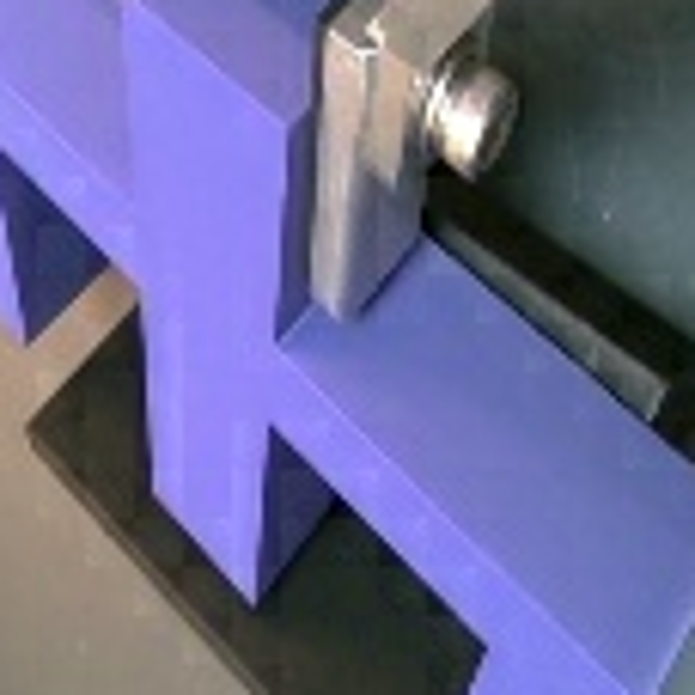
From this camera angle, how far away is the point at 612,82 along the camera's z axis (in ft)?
0.644

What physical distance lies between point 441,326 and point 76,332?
147mm

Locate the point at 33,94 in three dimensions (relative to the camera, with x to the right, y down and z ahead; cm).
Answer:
(-5.6, -3.4, 16.4)

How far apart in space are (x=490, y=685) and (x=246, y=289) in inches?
2.27

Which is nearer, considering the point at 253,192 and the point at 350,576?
the point at 253,192

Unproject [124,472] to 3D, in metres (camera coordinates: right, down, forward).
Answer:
(-0.052, 0.022, 0.217)

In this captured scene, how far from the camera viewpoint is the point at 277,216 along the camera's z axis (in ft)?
0.414

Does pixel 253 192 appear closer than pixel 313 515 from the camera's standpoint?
Yes

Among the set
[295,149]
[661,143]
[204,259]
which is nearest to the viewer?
[295,149]

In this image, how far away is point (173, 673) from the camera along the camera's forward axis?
253mm

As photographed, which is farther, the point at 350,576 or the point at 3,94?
the point at 350,576

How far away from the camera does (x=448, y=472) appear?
5.41 inches

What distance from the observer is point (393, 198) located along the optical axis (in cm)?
12.7

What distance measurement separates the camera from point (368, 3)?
11.5cm

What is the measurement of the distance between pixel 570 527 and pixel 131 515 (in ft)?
0.361

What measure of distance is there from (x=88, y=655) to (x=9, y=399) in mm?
62

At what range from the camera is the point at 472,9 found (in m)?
0.114

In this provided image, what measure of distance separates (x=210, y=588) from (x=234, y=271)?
8.2 centimetres

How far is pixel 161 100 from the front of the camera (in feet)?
0.437

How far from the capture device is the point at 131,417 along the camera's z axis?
8.83 inches

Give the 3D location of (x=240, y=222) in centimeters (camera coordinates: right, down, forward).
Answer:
(-1.5, -1.3, 13.2)

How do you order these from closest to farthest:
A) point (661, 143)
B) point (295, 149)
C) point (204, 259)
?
point (295, 149) → point (204, 259) → point (661, 143)

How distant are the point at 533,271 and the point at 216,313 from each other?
5.4 centimetres
